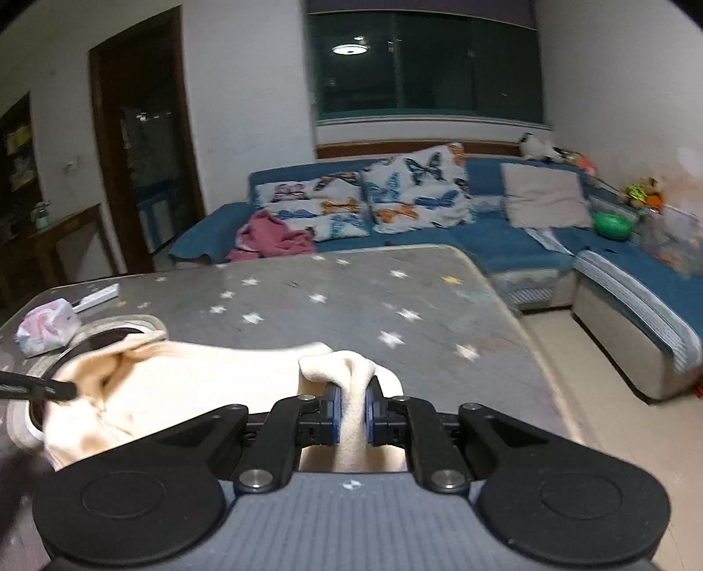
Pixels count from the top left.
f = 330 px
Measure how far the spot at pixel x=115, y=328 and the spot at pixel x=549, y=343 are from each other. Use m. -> Approx. 1.537 metres
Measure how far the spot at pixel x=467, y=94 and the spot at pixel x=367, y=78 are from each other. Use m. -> Approx. 0.849 metres
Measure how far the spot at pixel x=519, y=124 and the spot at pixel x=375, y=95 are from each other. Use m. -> Approx. 1.228 metres
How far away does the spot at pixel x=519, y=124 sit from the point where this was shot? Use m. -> Approx. 2.172 metres
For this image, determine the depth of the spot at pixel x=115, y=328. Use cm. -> Approx. 44.8 centimetres
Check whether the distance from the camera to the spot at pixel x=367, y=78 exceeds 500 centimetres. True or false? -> False
